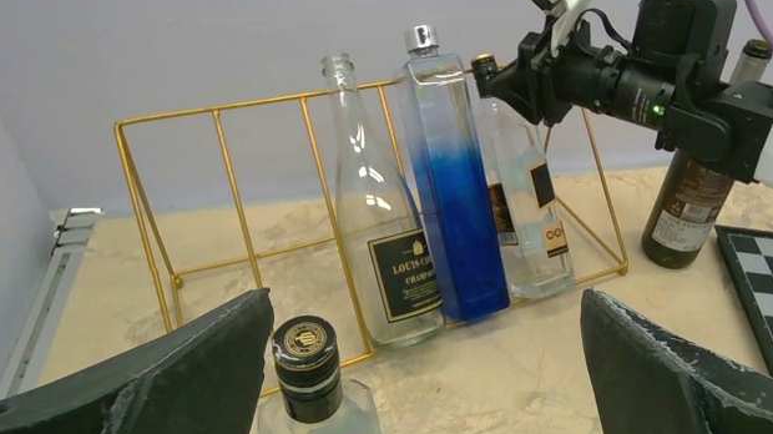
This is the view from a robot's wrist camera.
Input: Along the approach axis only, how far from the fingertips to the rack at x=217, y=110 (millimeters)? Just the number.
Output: 337
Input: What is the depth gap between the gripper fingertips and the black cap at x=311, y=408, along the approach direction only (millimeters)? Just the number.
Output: 19
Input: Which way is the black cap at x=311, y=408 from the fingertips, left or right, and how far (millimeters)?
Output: left by 60
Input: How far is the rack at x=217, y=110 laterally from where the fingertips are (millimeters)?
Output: left by 220
